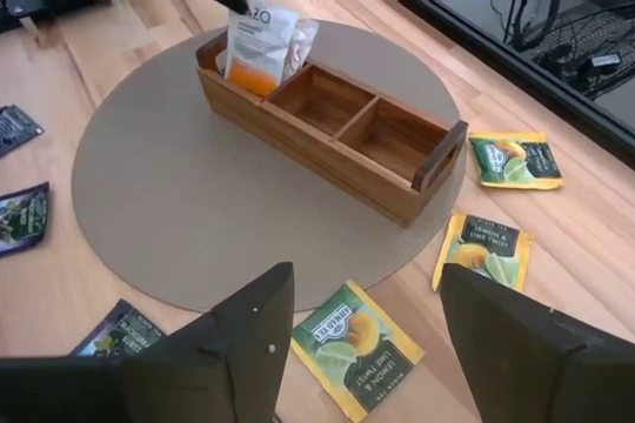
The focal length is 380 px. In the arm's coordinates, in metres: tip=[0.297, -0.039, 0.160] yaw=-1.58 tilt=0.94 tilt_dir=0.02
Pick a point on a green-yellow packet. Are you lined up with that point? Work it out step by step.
Green-yellow packet: pixel (352, 344)
Going straight down, the gripper lands at: (363, 382)
Gap right in the picture ≈ -0.008 m
Gap up in the picture ≈ 0.025 m
Picture right, in the arm's axes = (cos(yaw), sin(yaw)) = (cos(-1.58), sin(-1.58)) = (-0.009, -1.000)
Picture up, in the arm's axes = (-sin(yaw), cos(yaw)) = (1.000, -0.009)
Move = gap right × picture right + gap up × picture up = -0.008 × (-0.009, -1.000) + 0.025 × (1.000, -0.009) = (0.025, 0.008) m
New position = tip + move = (0.297, -0.039) + (0.025, 0.008) = (0.322, -0.031) m
Distance to move = √(0.025² + 0.008²) = 0.026 m
Lined up (within 0.02 m)? 0.026 ≥ 0.02, so no
